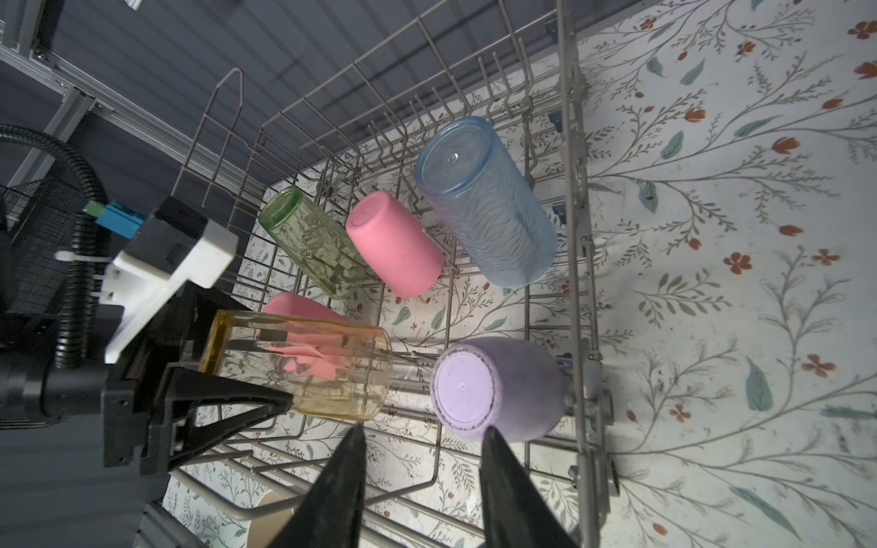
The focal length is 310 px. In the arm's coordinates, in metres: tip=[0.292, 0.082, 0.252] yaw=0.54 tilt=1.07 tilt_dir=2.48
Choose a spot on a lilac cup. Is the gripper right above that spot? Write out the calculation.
Lilac cup: at (498, 384)
Spot straight below the gripper: (568, 440)
Gap right in the image ~ -0.007 m
Gap up in the image ~ 0.027 m
Image right, in the arm's axes = (cos(yaw), sin(yaw)) = (cos(0.54), sin(0.54)) = (0.858, 0.514)
Image up, in the arm's axes = (-sin(yaw), cos(yaw)) = (-0.514, 0.858)
Move = gap right * image right + gap up * image up = -0.007 * (0.858, 0.514) + 0.027 * (-0.514, 0.858) = (-0.020, 0.020) m
Target = tip + move = (0.292, 0.082) + (-0.020, 0.020) = (0.272, 0.102) m
Distance to move = sqrt((-0.020)**2 + 0.020**2) = 0.028 m
Lined up (within 0.02 m)? 0.028 >= 0.02, so no
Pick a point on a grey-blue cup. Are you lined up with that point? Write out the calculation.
Grey-blue cup: at (483, 199)
Spot straight below the gripper: (568, 440)
Gap right in the image ~ 0.004 m
Gap up in the image ~ 0.140 m
Image right, in the arm's axes = (cos(yaw), sin(yaw)) = (cos(0.54), sin(0.54)) = (0.858, 0.514)
Image up, in the arm's axes = (-sin(yaw), cos(yaw)) = (-0.514, 0.858)
Move = gap right * image right + gap up * image up = 0.004 * (0.858, 0.514) + 0.140 * (-0.514, 0.858) = (-0.069, 0.122) m
Target = tip + move = (0.292, 0.082) + (-0.069, 0.122) = (0.223, 0.204) m
Distance to move = sqrt((-0.069)**2 + 0.122**2) = 0.140 m
Lined up (within 0.02 m)? 0.140 >= 0.02, so no
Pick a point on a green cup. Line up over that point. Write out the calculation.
Green cup: at (309, 242)
Spot straight below the gripper: (568, 440)
Gap right in the image ~ -0.229 m
Gap up in the image ~ 0.203 m
Image right, in the arm's axes = (cos(yaw), sin(yaw)) = (cos(0.54), sin(0.54)) = (0.858, 0.514)
Image up, in the arm's axes = (-sin(yaw), cos(yaw)) = (-0.514, 0.858)
Move = gap right * image right + gap up * image up = -0.229 * (0.858, 0.514) + 0.203 * (-0.514, 0.858) = (-0.301, 0.056) m
Target = tip + move = (0.292, 0.082) + (-0.301, 0.056) = (-0.009, 0.138) m
Distance to move = sqrt((-0.301)**2 + 0.056**2) = 0.306 m
Lined up to begin with (within 0.02 m)? 0.306 >= 0.02, so no
